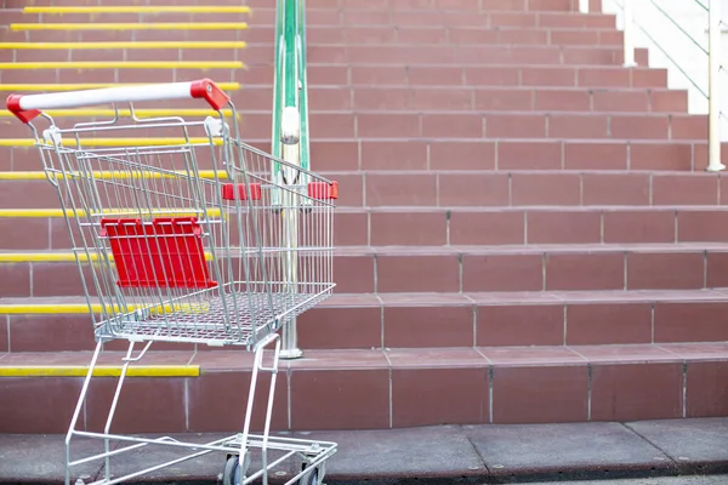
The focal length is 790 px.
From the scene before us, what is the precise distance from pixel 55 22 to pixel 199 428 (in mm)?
4289

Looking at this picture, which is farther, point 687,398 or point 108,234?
point 687,398

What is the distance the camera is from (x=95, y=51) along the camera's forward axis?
5.60 m

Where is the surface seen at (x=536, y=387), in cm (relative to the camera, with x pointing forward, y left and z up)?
(308, -67, -56)

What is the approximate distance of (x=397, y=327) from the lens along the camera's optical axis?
11.0 feet

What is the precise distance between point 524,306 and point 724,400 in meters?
0.86

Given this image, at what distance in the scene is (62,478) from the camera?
257 centimetres

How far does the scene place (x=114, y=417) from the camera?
2.99 metres

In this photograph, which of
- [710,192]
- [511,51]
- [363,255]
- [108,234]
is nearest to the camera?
[108,234]

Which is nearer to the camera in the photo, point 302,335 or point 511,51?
point 302,335

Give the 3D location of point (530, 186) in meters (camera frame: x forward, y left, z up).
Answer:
(4.17, -0.88, 0.30)

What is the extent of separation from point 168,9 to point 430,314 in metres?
4.04

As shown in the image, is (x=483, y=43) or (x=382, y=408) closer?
(x=382, y=408)

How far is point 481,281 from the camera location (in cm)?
367

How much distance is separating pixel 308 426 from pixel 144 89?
5.23 ft

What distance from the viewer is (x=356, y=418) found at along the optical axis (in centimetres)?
304

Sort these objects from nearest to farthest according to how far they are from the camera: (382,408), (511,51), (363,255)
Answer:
(382,408), (363,255), (511,51)

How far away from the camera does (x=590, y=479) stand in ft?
8.66

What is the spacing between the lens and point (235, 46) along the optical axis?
572 cm

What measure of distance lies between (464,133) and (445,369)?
1.99 metres

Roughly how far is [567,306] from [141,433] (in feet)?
5.96

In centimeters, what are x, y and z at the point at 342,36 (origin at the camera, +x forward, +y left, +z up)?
(587, 16, 152)

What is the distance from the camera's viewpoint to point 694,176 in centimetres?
430
